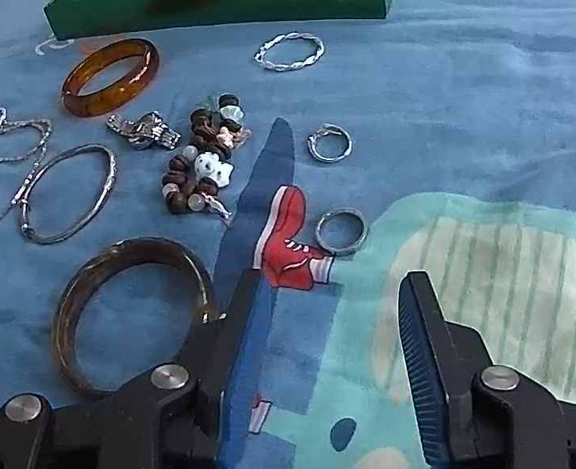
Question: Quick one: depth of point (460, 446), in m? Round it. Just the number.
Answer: 0.07

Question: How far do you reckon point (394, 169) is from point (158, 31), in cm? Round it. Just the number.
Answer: 24

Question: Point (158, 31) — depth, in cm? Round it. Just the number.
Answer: 35

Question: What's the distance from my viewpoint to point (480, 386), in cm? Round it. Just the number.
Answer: 8

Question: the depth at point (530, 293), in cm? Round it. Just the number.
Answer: 16

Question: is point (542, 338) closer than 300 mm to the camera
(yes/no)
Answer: yes

